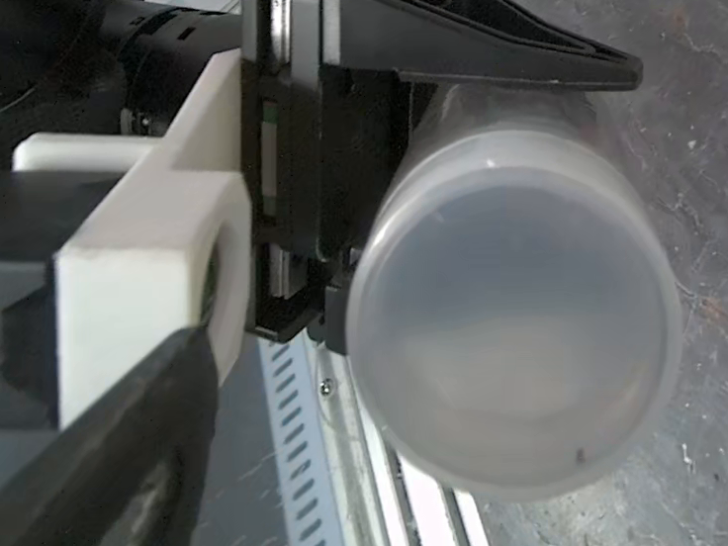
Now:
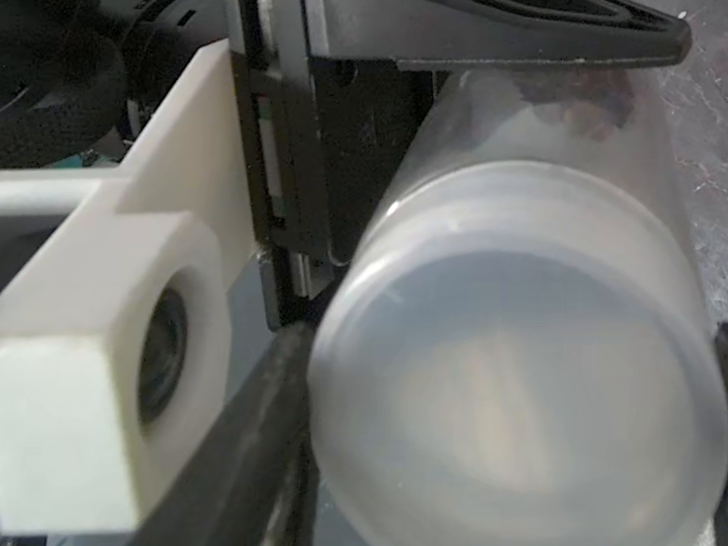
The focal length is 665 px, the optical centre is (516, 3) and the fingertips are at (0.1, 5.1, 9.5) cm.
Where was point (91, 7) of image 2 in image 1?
[97, 18]
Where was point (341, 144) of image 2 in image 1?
[335, 148]
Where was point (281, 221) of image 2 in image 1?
[271, 219]
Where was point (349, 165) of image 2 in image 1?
[340, 166]
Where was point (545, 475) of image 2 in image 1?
[541, 395]
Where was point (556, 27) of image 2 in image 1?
[536, 53]
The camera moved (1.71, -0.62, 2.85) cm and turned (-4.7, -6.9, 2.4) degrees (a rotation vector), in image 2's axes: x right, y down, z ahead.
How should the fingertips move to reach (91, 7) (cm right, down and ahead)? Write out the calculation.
Same point in image 1: (97, 18)
Lens distortion: small
Without the rotation = (97, 18) rotated by (4.7, 6.9, -2.4) degrees = (201, -21)
Parallax in x = 201 − 91 = 110 px
Pixels from centre = 201 − 516 = -315 px
Depth = (focal length × move right − pixels from centre × move ahead) / parallax = (665 × 1.71 − (-315) × 2.85) / 110 = (1137.15 − (-897.75)) / 110 = 2034.9 / 110 = 18.5 cm
Right of the camera = (x − centre x) × depth / focal length = (91 − 516) × 18.5 / 665 = -11.8 cm
Down from the camera = (y − centre y) × depth / focal length = (7 − 3) × 18.5 / 665 = 0.1 cm
Offset = (right, down, depth) − fingertips = (-11.8, 0.1, 18.5) − (0.1, 5.1, 9.5) = (-11.9, -5.0, 9.0) cm
If I closed now, would that point be between the fingertips? no
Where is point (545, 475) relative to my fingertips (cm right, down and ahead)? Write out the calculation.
Same point in image 1: (541, 395)
Lens distortion: small
Without the rotation = (541, 395) rotated by (4.7, 6.9, -2.4) degrees = (634, 326)
Parallax in y = 326 − 475 = -149 px
Pixels from centre = 326 − 3 = 323 px
Depth = (focal length × move down − pixels from centre × move ahead) / parallax = (665 × (-0.62) − 323 × 2.85) / (-149) = (-412.3 − 920.55) / (-149) = -1332.85 / (-149) = 8.9 cm
Right of the camera ≈ 0.4 cm
Down from the camera ≈ 5.9 cm
Offset = (right, down, depth) − fingertips = (0.4, 5.9, 8.9) − (0.1, 5.1, 9.5) = (0.3, 0.8, -0.6) cm
If I closed now, would that point be between the fingertips? yes
